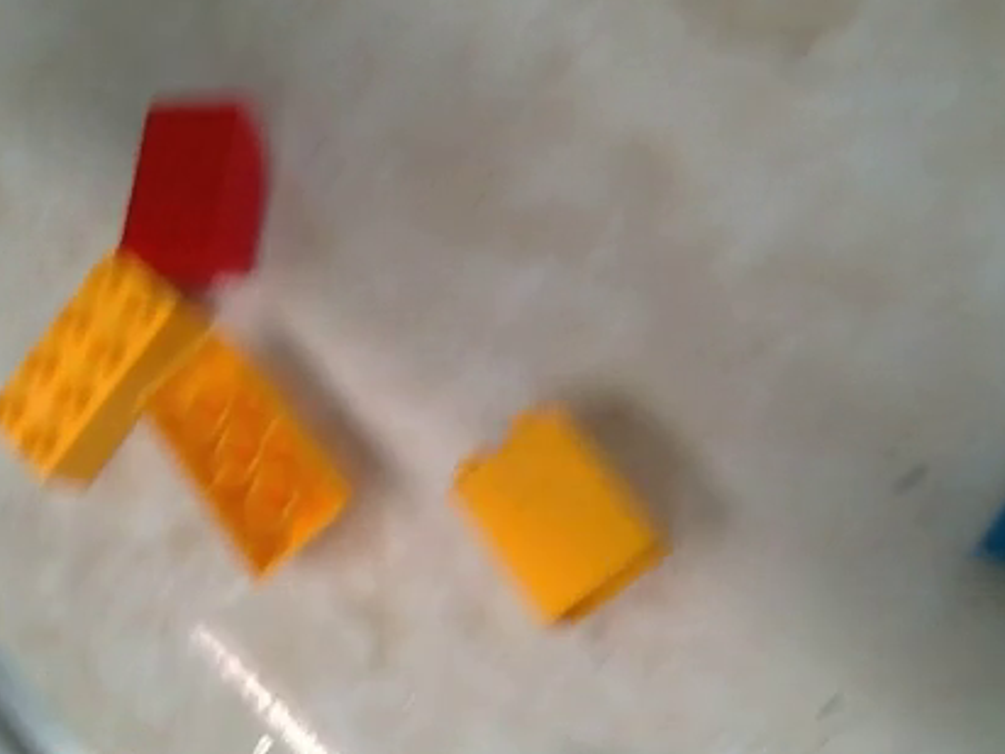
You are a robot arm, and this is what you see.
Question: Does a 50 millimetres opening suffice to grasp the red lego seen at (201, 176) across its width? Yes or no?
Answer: Yes.

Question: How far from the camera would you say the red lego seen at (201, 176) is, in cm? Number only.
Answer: 26.7

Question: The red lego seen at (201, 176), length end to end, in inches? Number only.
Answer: 2.1

